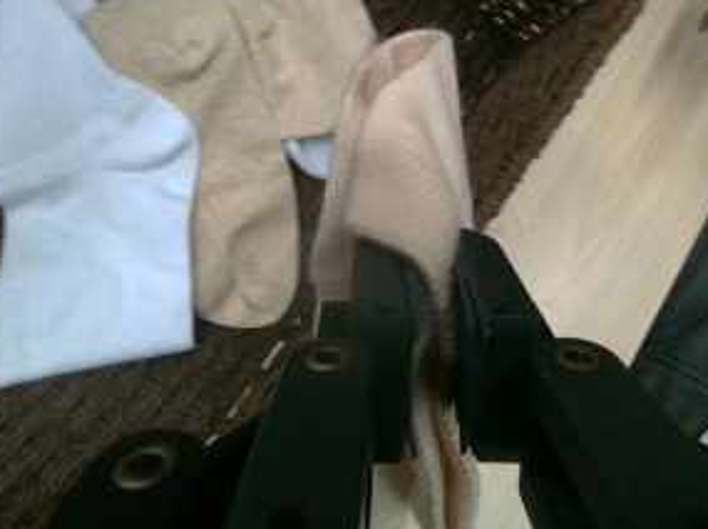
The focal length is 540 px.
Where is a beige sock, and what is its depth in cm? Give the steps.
Location: (299, 11)
Endpoints: (256, 70), (372, 24)
Span in the image = sqrt((372 - 256)^2 + (70 - 24)^2) = 125 px
Real span: about 6.0 cm
Distance = focal length * real span / span in the image = 540 * 6.0 / 125 = 25.9 cm
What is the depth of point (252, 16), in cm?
25.1
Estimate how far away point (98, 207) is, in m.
0.239
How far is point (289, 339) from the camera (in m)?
0.268
